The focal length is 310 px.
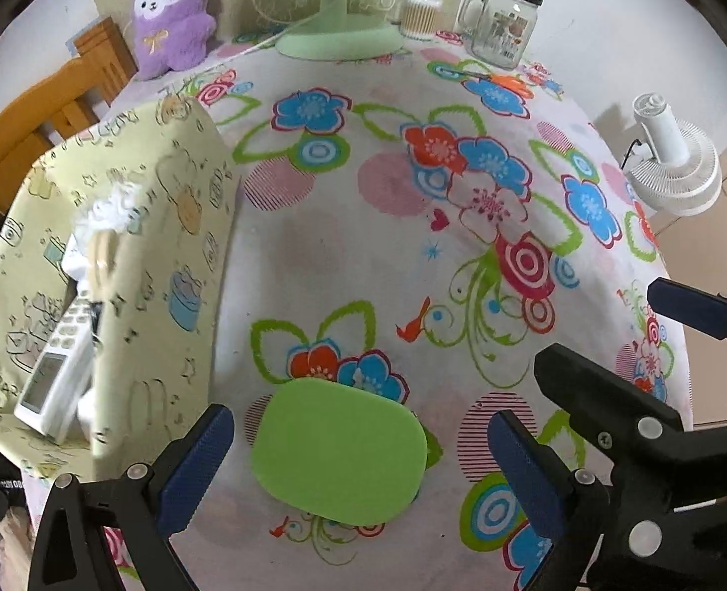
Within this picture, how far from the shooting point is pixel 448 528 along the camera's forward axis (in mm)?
139

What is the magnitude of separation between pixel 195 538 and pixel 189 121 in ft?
0.792

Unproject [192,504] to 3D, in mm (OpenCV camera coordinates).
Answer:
(-51, 61, 64)

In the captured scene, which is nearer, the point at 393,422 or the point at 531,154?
the point at 393,422

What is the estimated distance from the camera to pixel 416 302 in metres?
0.188

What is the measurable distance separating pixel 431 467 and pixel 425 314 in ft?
0.303

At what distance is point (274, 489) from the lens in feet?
0.442

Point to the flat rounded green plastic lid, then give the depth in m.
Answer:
(337, 450), 0.144 m

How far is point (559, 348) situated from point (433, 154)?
20.7cm

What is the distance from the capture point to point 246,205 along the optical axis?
20.8cm

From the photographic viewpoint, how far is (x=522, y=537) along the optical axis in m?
0.135

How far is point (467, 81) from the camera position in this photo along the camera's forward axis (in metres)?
0.294

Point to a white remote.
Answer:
[55,371]

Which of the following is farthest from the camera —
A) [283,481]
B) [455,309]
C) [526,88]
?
[526,88]

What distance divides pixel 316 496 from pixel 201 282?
5.10 inches

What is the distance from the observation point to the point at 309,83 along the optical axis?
0.271 m

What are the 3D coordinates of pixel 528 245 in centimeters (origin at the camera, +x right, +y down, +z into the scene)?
(12.6, -4.0, 20.9)

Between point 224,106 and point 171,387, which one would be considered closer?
point 171,387

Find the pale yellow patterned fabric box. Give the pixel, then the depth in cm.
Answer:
(157, 251), 10.4 cm

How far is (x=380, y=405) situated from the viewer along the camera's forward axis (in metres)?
0.153
